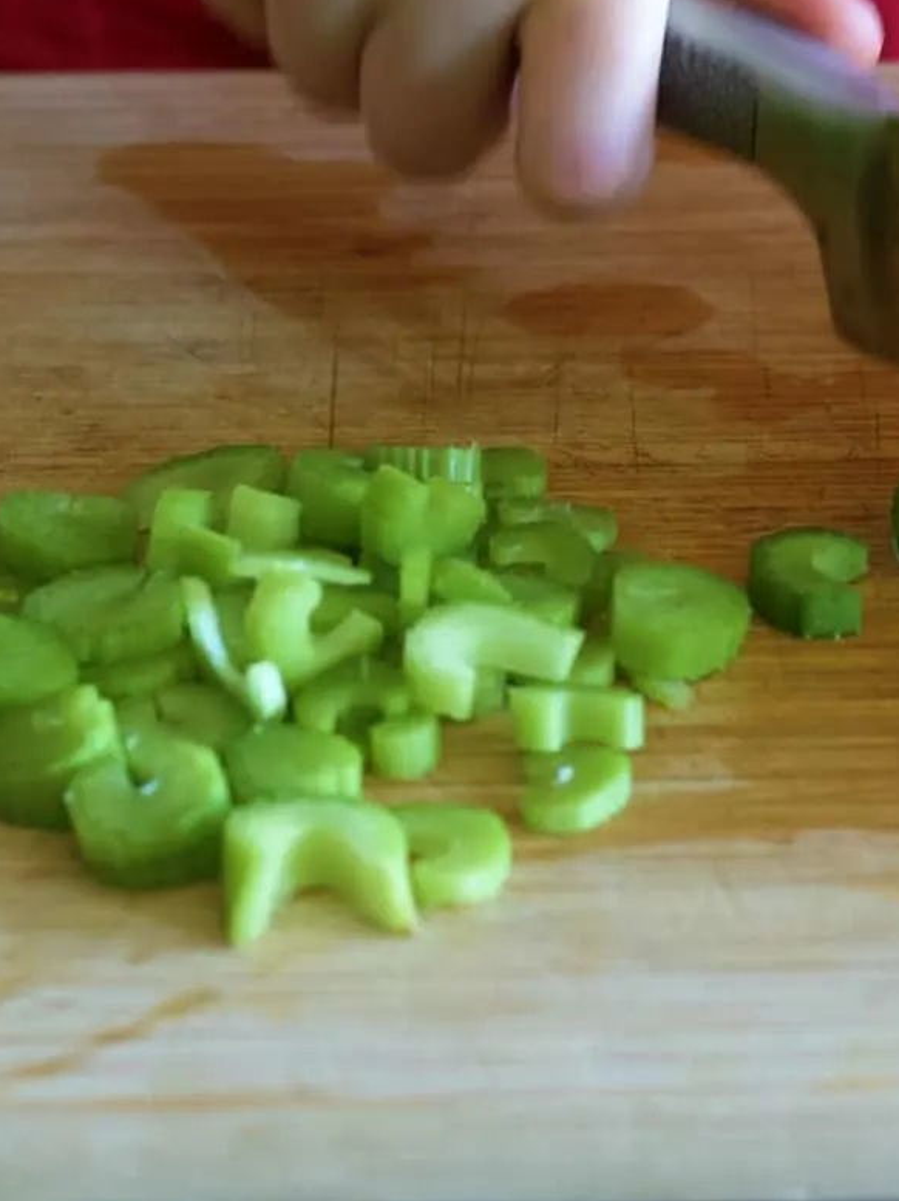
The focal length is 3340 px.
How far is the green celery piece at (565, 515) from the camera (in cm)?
54.5
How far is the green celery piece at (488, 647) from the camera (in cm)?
51.1
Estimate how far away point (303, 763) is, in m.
0.492
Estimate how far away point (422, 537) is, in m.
0.532
